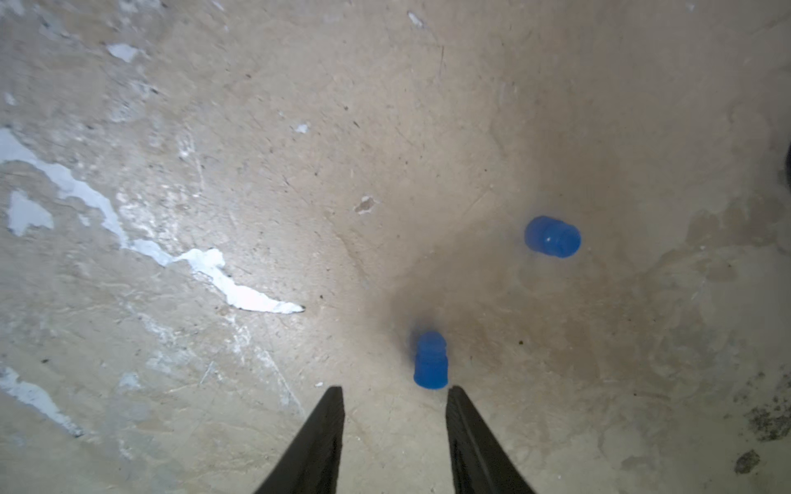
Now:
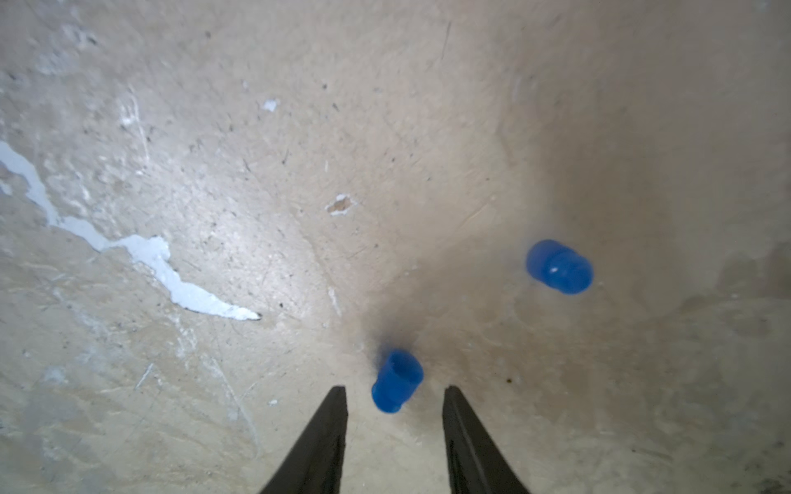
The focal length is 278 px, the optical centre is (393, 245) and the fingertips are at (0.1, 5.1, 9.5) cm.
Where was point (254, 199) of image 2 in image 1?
[293, 207]
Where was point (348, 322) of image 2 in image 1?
[379, 305]
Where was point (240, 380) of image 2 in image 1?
[290, 368]
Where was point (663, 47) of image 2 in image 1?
[617, 48]
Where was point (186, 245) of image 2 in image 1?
[238, 253]
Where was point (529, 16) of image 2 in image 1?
[506, 34]
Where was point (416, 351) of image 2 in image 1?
[439, 325]
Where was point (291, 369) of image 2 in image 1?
[333, 353]
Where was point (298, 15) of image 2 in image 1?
[321, 53]
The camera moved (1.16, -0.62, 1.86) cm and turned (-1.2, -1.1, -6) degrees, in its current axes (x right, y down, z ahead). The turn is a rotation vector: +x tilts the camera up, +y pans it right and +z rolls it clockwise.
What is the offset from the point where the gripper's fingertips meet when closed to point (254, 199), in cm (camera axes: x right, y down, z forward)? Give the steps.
In image 1: (293, 207)
Lens distortion: small
With the camera's turn undone = (293, 207) rotated by (1.2, 1.1, 6) degrees = (303, 191)
Parallax in x = 303 - 254 = 49 px
Pixels from centre = 303 - 393 = -90 px
Depth = (focal length * move right - pixels from centre * move ahead) / parallax = (278 * 1.16 - (-90) * 1.86) / 49 = (322.48 - (-167.4)) / 49 = 489.88 / 49 = 10.0 cm
Right of the camera = (x - centre x) * depth / focal length = (254 - 393) * 10.0 / 278 = -5.0 cm
Down from the camera = (y - centre y) * depth / focal length = (199 - 245) * 10.0 / 278 = -1.7 cm
From the fingertips = (right, down, depth) - fingertips = (-5.0, -1.7, 10.0) - (0.1, 5.1, 9.5) = (-5.1, -6.8, 0.5) cm
Between the fingers? no
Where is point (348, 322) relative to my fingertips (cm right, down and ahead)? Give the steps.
In image 1: (379, 305)
Lens distortion: small
With the camera's turn undone = (379, 305) rotated by (1.2, 1.1, 6) degrees = (379, 297)
Parallax in x = 379 - 348 = 31 px
Pixels from centre = 379 - 393 = -14 px
Depth = (focal length * move right - pixels from centre * move ahead) / parallax = (278 * 1.16 - (-14) * 1.86) / 31 = (322.48 - (-26.04)) / 31 = 348.52 / 31 = 11.2 cm
Right of the camera ~ -1.8 cm
Down from the camera ~ 2.9 cm
From the fingertips = (right, down, depth) - fingertips = (-1.8, 2.9, 11.2) - (0.1, 5.1, 9.5) = (-1.9, -2.2, 1.7) cm
Between the fingers? no
